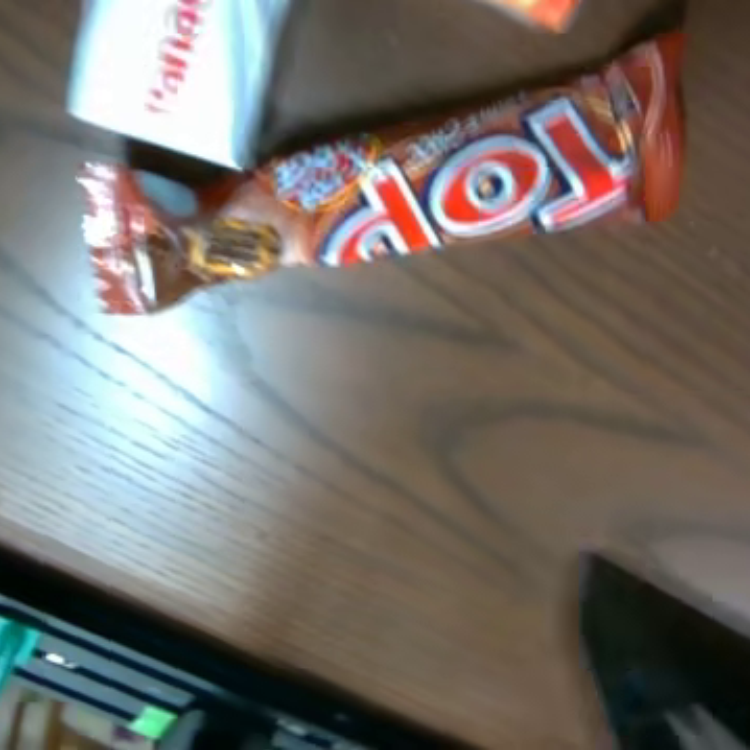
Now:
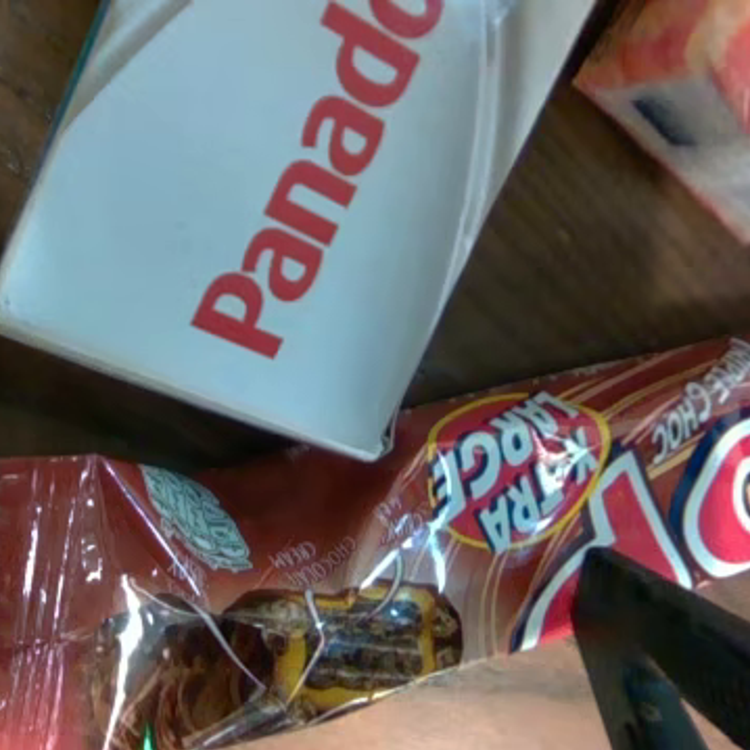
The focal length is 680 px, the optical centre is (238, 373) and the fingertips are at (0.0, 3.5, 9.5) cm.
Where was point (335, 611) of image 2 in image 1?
[216, 231]
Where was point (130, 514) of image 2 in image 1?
[132, 192]
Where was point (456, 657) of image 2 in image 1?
[279, 257]
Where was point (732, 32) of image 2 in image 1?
out of view
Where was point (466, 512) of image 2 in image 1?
[289, 191]
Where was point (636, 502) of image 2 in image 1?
[397, 188]
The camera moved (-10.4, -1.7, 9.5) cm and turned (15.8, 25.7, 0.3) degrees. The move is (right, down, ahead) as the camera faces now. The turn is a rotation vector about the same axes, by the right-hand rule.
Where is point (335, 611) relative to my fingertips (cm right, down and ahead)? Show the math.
Same point in image 1: (216, 231)
Lens distortion: small
Corrected for the turn = (216, 231) rotated by (-15.8, -25.7, -0.3) degrees = (-115, 419)
Disparity in x = -115 − 335 = -450 px
Pixels from centre = -115 − 238 = -353 px
Depth = (focal length × move right − pixels from centre × move ahead) / disparity = (680 × (-10.4) − (-353) × 9.5) / (-450) = (-7072 − (-3353.5)) / (-450) = -3718.5 / (-450) = 8.3 cm
Right of the camera = (x − centre x) × depth / focal length = (335 − 238) × 8.3 / 680 = 1.2 cm
Down from the camera = (y − centre y) × depth / focal length = (611 − 373) × 8.3 / 680 = 2.9 cm
From the fingertips = (right, down, depth) − fingertips = (1.2, 2.9, 8.3) − (0.0, 3.5, 9.5) = (1.2, -0.6, -1.2) cm
Would closing now pinch that exact spot? maybe
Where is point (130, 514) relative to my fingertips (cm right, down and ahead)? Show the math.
Same point in image 1: (132, 192)
Lens distortion: small
Corrected for the turn = (132, 192) rotated by (-15.8, -25.7, -0.3) degrees = (-221, 373)
Disparity in x = -221 − 130 = -351 px
Pixels from centre = -221 − 238 = -459 px
Depth = (focal length × move right − pixels from centre × move ahead) / disparity = (680 × (-10.4) − (-459) × 9.5) / (-351) = (-7072 − (-4360.5)) / (-351) = -2711.5 / (-351) = 7.7 cm
Right of the camera = (x − centre x) × depth / focal length = (130 − 238) × 7.7 / 680 = -1.2 cm
Down from the camera = (y − centre y) × depth / focal length = (514 − 373) × 7.7 / 680 = 1.6 cm
From the fingertips = (right, down, depth) − fingertips = (-1.2, 1.6, 7.7) − (0.0, 3.5, 9.5) = (-1.2, -1.9, -1.8) cm
Would closing now pinch that exact spot? no
